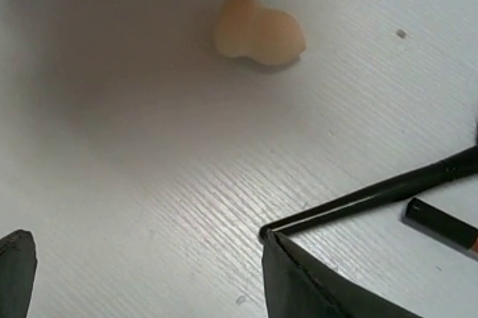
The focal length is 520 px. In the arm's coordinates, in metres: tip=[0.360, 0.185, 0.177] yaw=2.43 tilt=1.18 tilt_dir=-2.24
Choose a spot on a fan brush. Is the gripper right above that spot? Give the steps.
Fan brush: pixel (433, 170)
Going straight down, the gripper lands at: (185, 295)
Offset right in the image ≈ 0.144 m
Offset up in the image ≈ 0.069 m
Image right, in the arm's axes = (cos(yaw), sin(yaw)) = (cos(2.43), sin(2.43)) = (-0.757, 0.653)
Image up, in the arm's axes = (-sin(yaw), cos(yaw)) = (-0.653, -0.757)
Move = offset right × image right + offset up × image up = 0.144 × (-0.757, 0.653) + 0.069 × (-0.653, -0.757) = (-0.154, 0.042) m
Target = tip + move = (0.360, 0.185) + (-0.154, 0.042) = (0.206, 0.227) m
Length of the move = √((-0.154)² + 0.042²) = 0.160 m
Lined up (within 0.02 m)? 0.160 ≥ 0.02, so no
